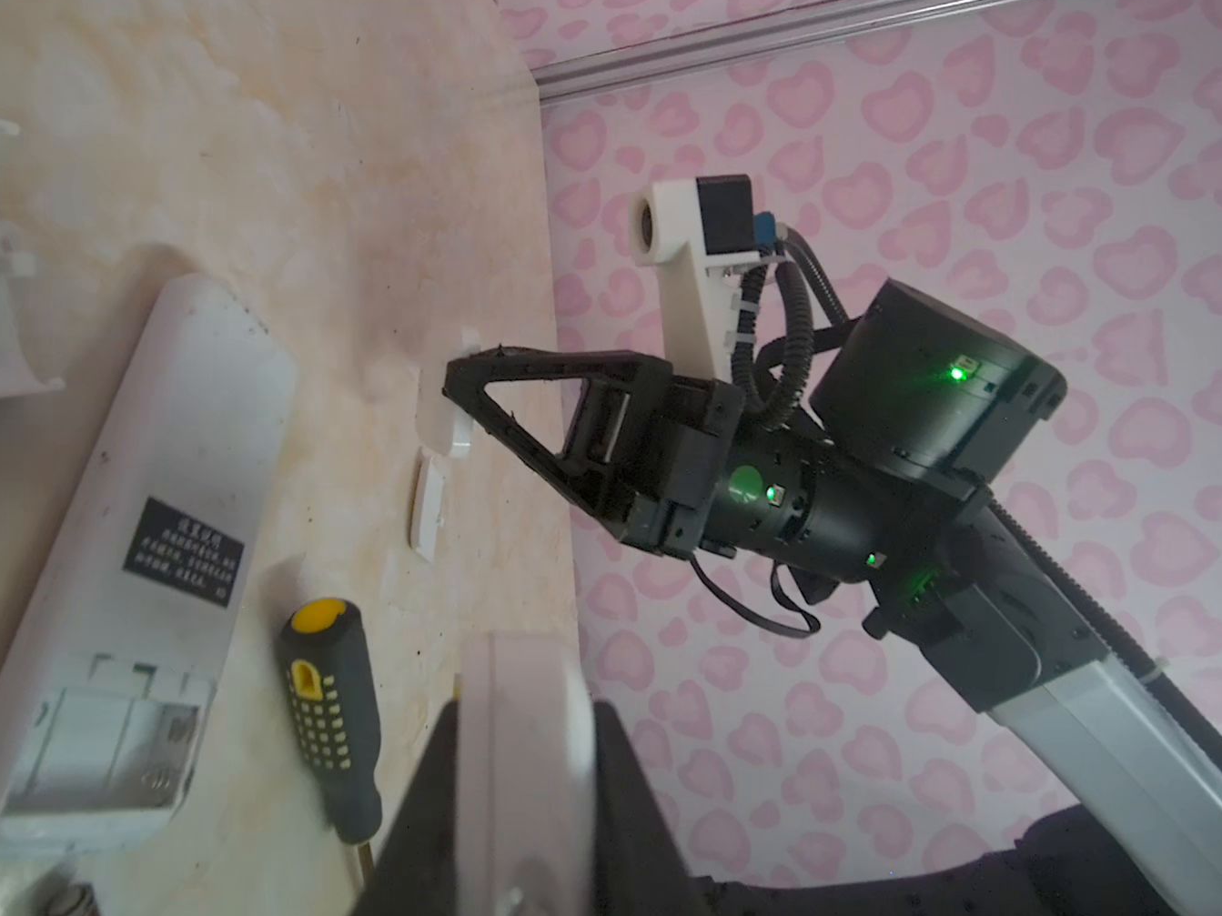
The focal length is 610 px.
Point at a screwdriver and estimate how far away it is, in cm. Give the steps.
Pixel: (326, 663)
Edges: (300, 748), (379, 733)
Span in pixels = sqrt((379 - 300)^2 + (748 - 733)^2) = 80 px
Physical span ≈ 2.8 cm
Distance from the camera = focal length * physical span / span in pixels = 610 * 2.8 / 80 = 21.4 cm
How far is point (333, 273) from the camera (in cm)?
27.1
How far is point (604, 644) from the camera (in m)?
0.783
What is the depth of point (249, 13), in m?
0.230
